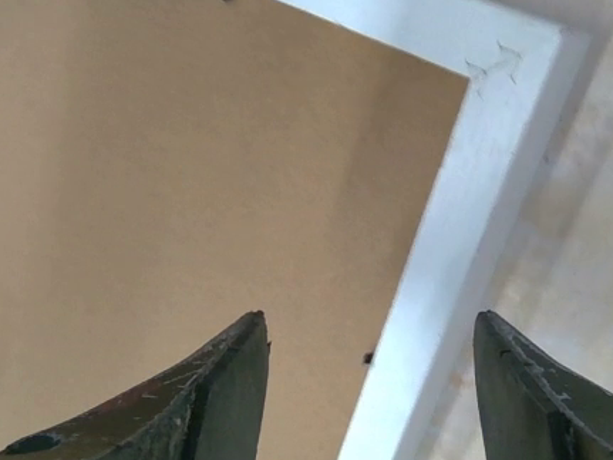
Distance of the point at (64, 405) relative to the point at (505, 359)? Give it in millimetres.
About 276 millimetres, straight-line.
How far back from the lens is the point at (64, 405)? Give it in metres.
Looks like 0.325 metres.
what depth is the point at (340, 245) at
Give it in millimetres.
The point at (340, 245) sits about 202 millimetres away.
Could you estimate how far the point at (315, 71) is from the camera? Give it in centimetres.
It's about 19.3 centimetres away.
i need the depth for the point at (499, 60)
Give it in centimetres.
That's 14.4 centimetres.
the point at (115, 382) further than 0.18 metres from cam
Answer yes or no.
Yes
